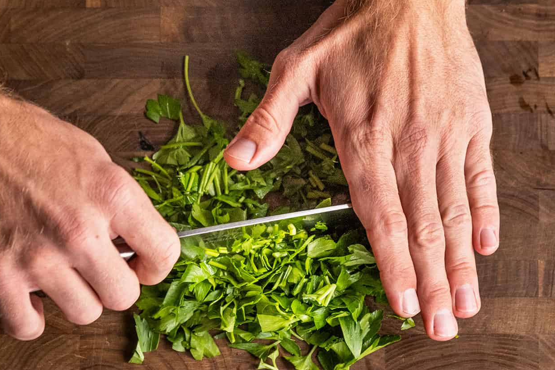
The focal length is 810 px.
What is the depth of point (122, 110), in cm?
53.1
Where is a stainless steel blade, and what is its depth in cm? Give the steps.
Location: (235, 228)
Edges: (117, 247), (354, 211)
Apparent span = sqrt((354 - 117)^2 + (247 - 211)^2) = 240 px
Real span ≈ 14.6 cm
Depth = focal length * real span / apparent span = 810 * 14.6 / 240 = 49.3 cm
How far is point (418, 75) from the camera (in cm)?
48.5
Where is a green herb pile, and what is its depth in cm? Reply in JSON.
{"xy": [263, 258], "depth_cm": 50.3}
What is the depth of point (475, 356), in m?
0.523
